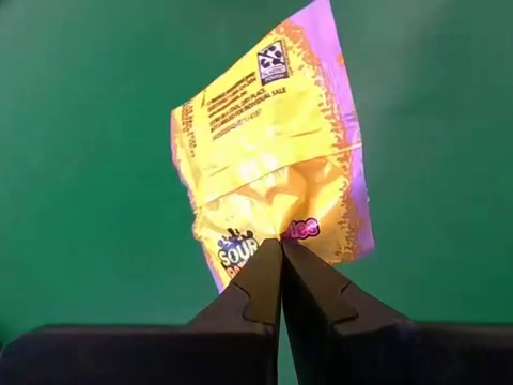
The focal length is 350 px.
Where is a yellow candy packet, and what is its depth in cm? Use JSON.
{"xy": [266, 129], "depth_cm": 11.3}
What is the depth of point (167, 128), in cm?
25.5
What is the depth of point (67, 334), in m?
0.035
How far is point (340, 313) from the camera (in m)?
0.061
